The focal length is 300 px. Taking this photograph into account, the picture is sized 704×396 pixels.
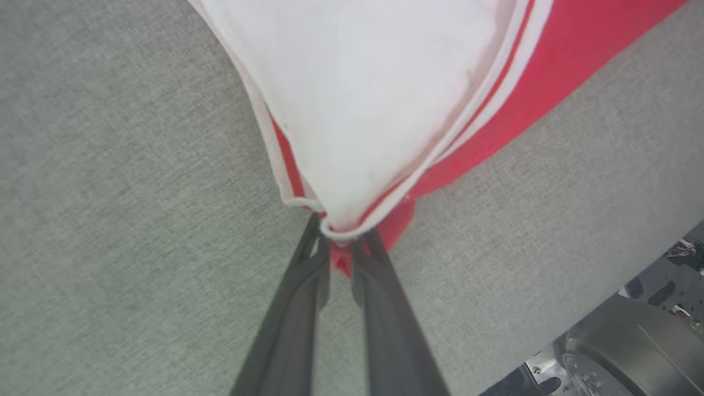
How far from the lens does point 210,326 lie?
0.436ft

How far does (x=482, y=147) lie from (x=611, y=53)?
8.4 centimetres

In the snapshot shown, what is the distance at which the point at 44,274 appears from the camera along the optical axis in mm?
121

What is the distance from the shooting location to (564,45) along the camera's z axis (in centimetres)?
13.3

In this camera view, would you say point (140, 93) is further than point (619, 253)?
No

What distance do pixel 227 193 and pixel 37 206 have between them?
7.7 centimetres

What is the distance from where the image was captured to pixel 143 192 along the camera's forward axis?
0.398 feet

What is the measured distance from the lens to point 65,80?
0.11 m

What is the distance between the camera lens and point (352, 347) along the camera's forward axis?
0.14 meters

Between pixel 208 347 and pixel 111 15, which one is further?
pixel 208 347

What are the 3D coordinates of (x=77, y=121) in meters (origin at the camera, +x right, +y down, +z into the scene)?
(-0.109, -0.031, 0.115)

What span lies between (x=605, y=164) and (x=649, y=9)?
0.258 feet

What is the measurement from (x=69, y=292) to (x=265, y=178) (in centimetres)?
9.7

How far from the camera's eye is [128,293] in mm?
126

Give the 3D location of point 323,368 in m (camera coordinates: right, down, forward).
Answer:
(-0.014, 0.083, 0.146)

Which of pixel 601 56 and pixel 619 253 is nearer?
pixel 601 56

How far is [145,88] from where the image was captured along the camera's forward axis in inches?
4.59

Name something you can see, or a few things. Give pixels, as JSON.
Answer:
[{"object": "white sleeve", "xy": [366, 94]}]
